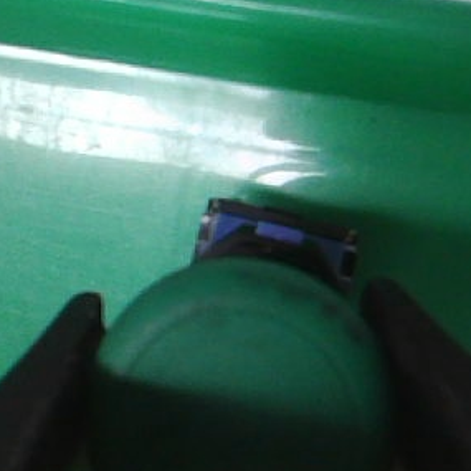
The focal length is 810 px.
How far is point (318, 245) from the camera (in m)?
0.147
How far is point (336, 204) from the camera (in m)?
0.179
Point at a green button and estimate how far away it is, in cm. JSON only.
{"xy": [243, 402], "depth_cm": 9.9}
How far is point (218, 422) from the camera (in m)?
0.099
